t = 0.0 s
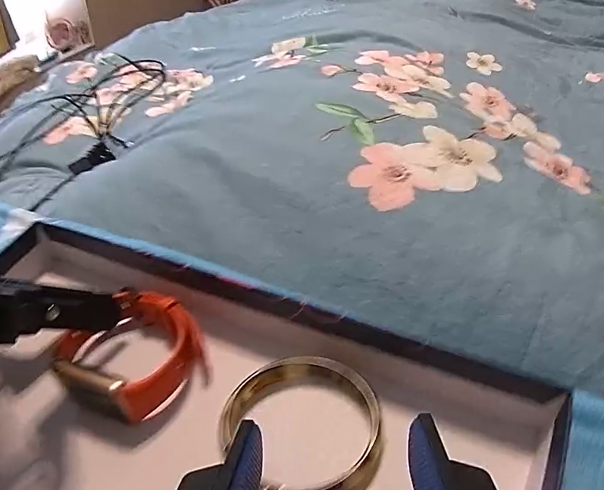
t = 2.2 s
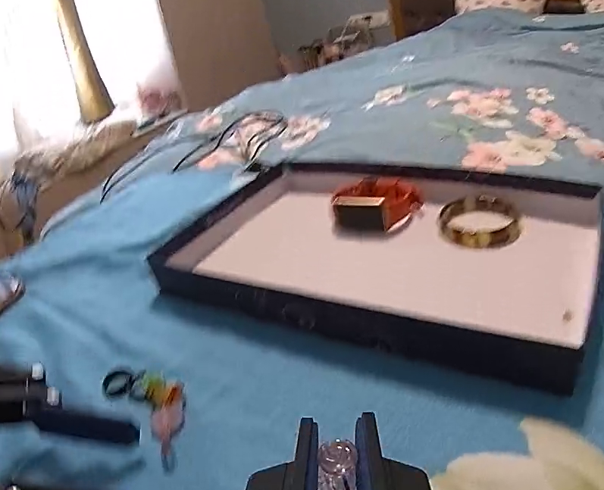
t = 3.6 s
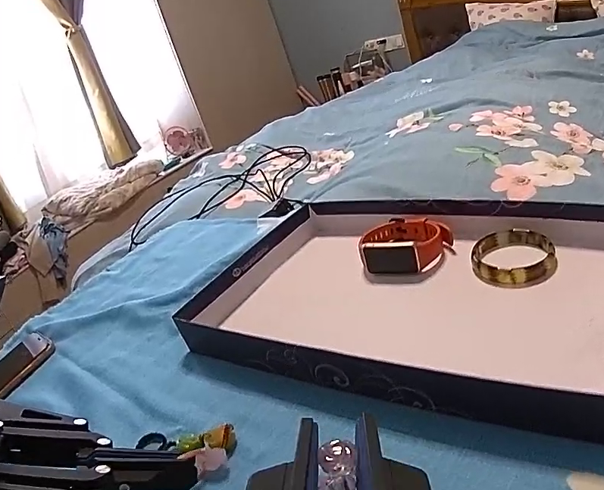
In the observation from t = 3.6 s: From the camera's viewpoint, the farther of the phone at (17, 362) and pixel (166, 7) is pixel (166, 7).
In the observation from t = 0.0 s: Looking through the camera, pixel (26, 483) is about 0.156m away.
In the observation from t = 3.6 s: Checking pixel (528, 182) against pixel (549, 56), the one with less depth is pixel (528, 182).
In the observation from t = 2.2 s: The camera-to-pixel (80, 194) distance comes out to 2.132m.
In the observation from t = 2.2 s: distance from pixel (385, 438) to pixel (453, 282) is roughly 0.122m
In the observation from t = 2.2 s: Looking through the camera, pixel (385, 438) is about 0.193m away.
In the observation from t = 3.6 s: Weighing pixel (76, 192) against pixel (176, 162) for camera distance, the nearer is pixel (76, 192).
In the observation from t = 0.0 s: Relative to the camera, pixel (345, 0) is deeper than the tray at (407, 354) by 1.012m.
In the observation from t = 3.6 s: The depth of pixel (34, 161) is 2.247m.
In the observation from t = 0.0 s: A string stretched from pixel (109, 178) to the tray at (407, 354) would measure 0.413m.
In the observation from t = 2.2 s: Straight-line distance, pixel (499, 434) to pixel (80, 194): 2.312m.
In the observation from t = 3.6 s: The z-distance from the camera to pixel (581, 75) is 1.082m.
